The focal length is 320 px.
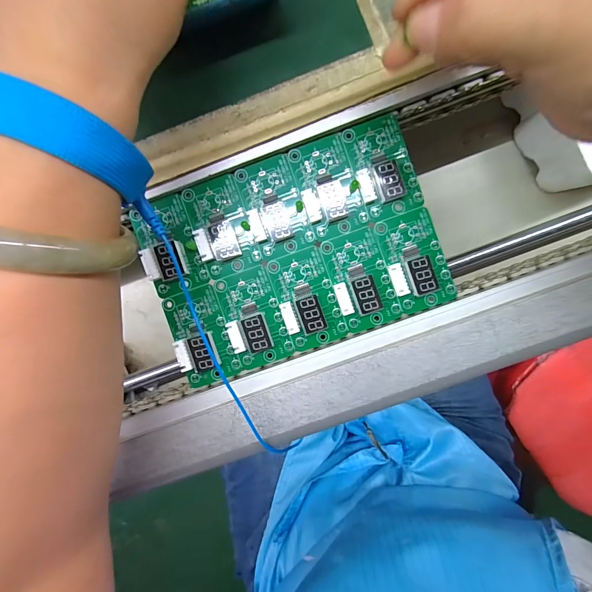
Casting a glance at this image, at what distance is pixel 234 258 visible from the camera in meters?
0.211

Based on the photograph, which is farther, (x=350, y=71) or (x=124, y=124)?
(x=350, y=71)

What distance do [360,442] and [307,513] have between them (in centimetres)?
9.2

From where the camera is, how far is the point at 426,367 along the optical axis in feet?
0.650

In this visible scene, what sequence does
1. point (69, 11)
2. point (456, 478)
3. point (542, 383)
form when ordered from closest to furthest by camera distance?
1. point (69, 11)
2. point (456, 478)
3. point (542, 383)

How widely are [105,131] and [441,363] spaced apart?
20.4 centimetres

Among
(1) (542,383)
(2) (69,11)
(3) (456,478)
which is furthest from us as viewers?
(1) (542,383)

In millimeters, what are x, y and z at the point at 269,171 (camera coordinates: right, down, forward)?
(-17, -81, 210)

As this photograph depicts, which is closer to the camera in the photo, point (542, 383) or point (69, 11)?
point (69, 11)

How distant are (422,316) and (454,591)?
139 millimetres

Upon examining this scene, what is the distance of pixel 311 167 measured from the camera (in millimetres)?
209

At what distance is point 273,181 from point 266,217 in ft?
0.077

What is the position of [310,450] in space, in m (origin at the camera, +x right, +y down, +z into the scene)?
(0.016, 0.170, 0.357)

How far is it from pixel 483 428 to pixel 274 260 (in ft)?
1.096

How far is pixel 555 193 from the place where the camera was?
0.302 m

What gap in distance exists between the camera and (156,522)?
115.6 centimetres

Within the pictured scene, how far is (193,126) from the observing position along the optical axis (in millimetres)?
195

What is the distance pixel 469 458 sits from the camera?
0.320m

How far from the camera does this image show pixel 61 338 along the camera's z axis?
0.132 meters

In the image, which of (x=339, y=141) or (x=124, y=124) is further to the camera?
(x=339, y=141)

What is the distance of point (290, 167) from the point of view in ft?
0.686

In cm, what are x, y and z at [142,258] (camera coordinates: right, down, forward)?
(-9.9, -2.4, 20.8)

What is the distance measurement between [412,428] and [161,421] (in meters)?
0.247
